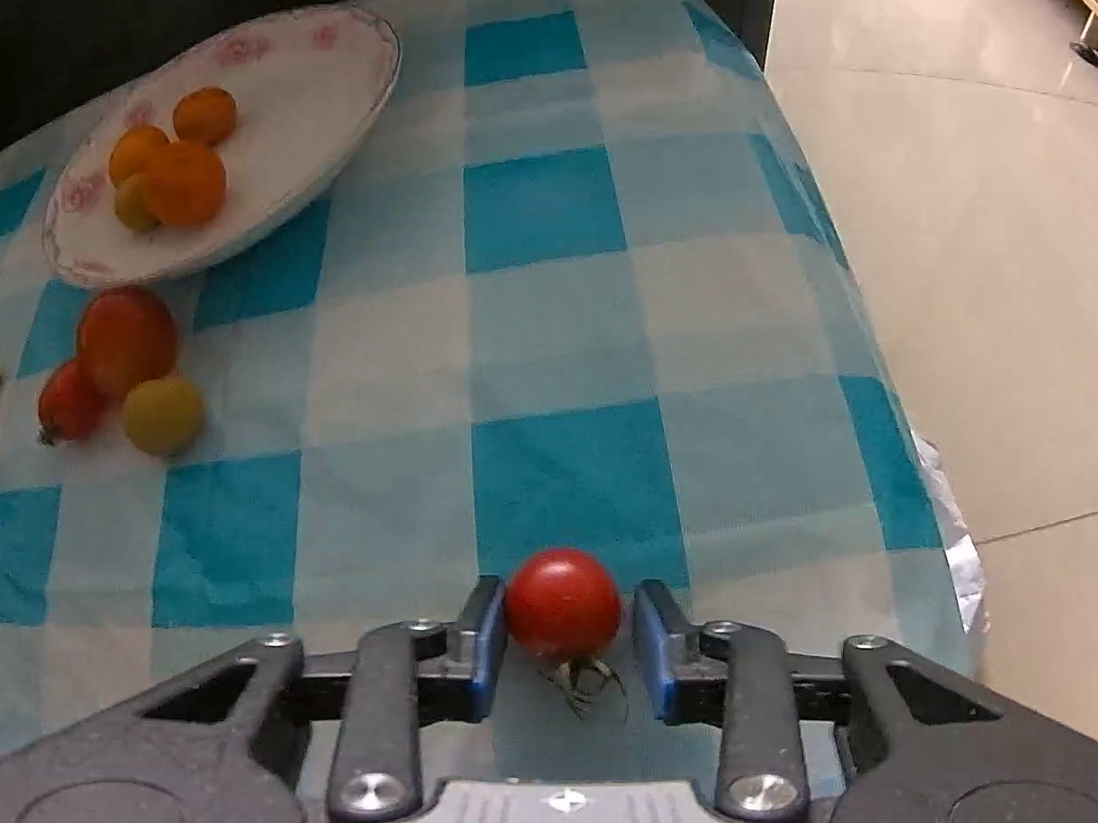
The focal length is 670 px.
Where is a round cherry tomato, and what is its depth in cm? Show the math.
Pixel: (560, 600)
Edges: (551, 548), (572, 658)
Size in the image = sqrt((572 - 551)**2 + (658 - 548)**2) = 112 px
Real size ~ 2.4 cm
Distance = focal length * real size / size in the image = 670 * 2.4 / 112 = 14.4 cm
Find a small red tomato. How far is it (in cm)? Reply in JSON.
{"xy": [72, 406], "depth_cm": 20.1}
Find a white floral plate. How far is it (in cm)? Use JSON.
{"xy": [311, 79], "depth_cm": 27.1}
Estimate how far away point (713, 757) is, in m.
0.152
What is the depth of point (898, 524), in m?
0.173
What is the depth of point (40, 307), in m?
0.248
